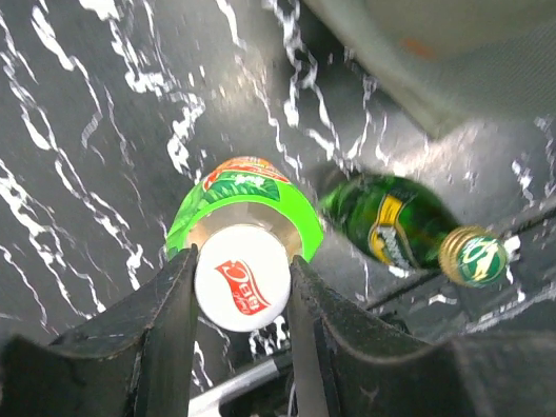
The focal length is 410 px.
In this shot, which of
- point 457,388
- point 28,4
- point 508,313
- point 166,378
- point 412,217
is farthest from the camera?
point 508,313

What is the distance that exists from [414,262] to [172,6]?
0.926 feet

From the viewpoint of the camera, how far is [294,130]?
0.369m

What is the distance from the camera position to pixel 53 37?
33.9 centimetres

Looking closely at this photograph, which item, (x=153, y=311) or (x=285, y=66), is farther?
(x=285, y=66)

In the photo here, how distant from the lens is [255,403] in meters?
0.400

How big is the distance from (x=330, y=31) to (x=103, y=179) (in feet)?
0.781

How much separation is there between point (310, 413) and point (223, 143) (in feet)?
0.969

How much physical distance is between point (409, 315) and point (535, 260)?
0.130 m

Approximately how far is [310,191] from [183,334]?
11.01 inches

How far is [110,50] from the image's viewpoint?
1.132 feet

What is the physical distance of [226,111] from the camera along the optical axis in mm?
361

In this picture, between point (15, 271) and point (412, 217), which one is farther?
point (15, 271)

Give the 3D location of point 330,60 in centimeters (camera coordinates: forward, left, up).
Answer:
(36.3, -4.5, 12.9)

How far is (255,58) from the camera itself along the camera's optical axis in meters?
0.357

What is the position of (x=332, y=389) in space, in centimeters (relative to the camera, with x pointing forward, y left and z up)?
(7.1, -0.9, -3.1)

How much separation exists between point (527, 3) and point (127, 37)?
292 mm

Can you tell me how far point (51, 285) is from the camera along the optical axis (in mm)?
369

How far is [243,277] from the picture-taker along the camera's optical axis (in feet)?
0.410

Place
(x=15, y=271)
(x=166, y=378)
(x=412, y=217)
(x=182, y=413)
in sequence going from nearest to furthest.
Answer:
1. (x=166, y=378)
2. (x=182, y=413)
3. (x=412, y=217)
4. (x=15, y=271)

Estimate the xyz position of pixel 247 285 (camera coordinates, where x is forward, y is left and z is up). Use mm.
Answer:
(125, 9, -23)

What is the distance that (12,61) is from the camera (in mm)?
339

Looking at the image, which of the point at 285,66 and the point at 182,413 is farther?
the point at 285,66
